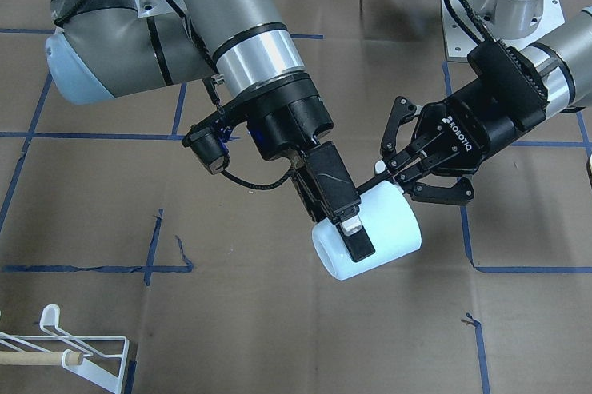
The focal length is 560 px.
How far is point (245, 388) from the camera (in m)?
0.766
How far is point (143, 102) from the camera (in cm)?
99.1
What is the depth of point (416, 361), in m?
0.793
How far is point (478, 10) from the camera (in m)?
1.090
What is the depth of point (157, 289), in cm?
82.6
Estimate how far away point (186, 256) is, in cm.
85.0
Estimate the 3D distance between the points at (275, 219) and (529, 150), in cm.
45.9
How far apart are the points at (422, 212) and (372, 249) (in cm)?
42.6
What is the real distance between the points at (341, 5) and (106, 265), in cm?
66.7
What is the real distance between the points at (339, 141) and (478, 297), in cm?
35.1
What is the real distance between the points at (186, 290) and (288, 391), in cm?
21.4
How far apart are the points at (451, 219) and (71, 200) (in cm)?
61.4
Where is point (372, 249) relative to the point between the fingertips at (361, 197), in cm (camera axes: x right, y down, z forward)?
1.0, 4.6, -5.2
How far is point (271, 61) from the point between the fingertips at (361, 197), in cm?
15.4
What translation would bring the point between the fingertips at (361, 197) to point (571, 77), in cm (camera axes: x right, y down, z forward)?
20.5, -11.6, -0.2
